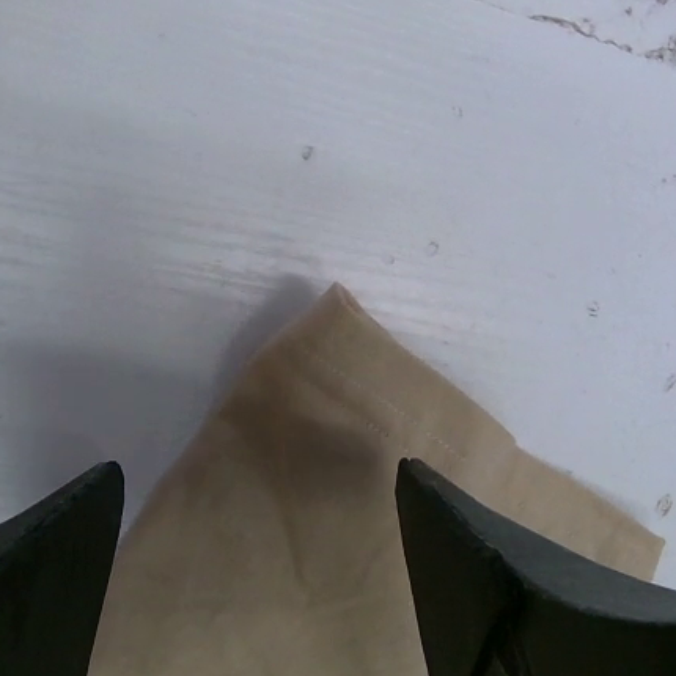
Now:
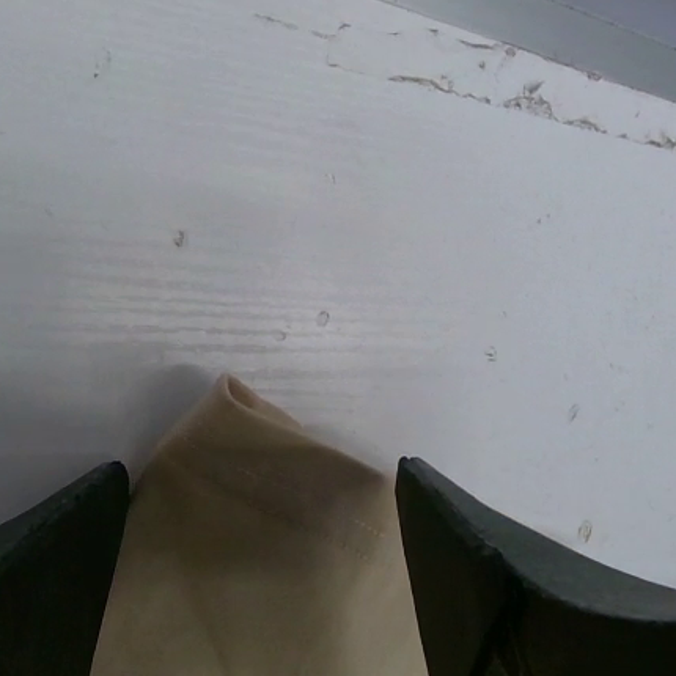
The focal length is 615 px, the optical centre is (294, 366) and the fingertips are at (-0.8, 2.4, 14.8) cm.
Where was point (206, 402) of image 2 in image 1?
[316, 307]
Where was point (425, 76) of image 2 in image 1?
[567, 17]
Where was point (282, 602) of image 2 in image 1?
[357, 508]
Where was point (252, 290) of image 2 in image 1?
[368, 211]
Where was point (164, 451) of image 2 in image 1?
[270, 349]
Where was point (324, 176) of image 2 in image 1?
[452, 109]
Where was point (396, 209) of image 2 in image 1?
[519, 150]
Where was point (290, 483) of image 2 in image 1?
[384, 396]
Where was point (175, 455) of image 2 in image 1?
[281, 351]
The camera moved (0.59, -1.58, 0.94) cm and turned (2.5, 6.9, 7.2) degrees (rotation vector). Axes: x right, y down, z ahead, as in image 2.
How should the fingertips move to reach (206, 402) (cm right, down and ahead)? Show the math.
Match in image 1: (316, 307)
Lens distortion: small
With the camera's turn undone = (316, 307) rotated by (-2.5, -6.9, -7.2) degrees = (236, 336)
Parallax in y = 336 - 402 = -66 px
Pixels from centre = 336 - 366 = -30 px
Depth = (focal length · move down - pixels from centre · move ahead) / parallax = (615 · (-1.58) - (-30) · 0.94) / (-66) = (-971.7 - (-28.2)) / (-66) = -943.5 / (-66) = 14.3 cm
Right of the camera = (x - centre x) · depth / focal length = (206 - 294) · 14.3 / 615 = -2.0 cm
Down from the camera = (y - centre y) · depth / focal length = (402 - 366) · 14.3 / 615 = 0.8 cm
Offset = (right, down, depth) - fingertips = (-2.0, 0.8, 14.3) - (-0.8, 2.4, 14.8) = (-1.2, -1.6, -0.5) cm
Would the fingertips close on that exact spot? maybe
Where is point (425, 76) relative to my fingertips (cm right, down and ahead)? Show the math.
Match in image 1: (567, 17)
Lens distortion: small
With the camera's turn undone = (567, 17) rotated by (-2.5, -6.9, -7.2) degrees = (437, 40)
Parallax in y = 40 - 76 = -36 px
Pixels from centre = 40 - 366 = -326 px
Depth = (focal length · move down - pixels from centre · move ahead) / parallax = (615 · (-1.58) - (-326) · 0.94) / (-36) = (-971.7 - (-306.44)) / (-36) = -665.26 / (-36) = 18.5 cm
Right of the camera = (x - centre x) · depth / focal length = (425 - 294) · 18.5 / 615 = 3.9 cm
Down from the camera = (y - centre y) · depth / focal length = (76 - 366) · 18.5 / 615 = -8.7 cm
Offset = (right, down, depth) - fingertips = (3.9, -8.7, 18.5) - (-0.8, 2.4, 14.8) = (4.7, -11.1, 3.7) cm
Would the fingertips close on that exact spot? no
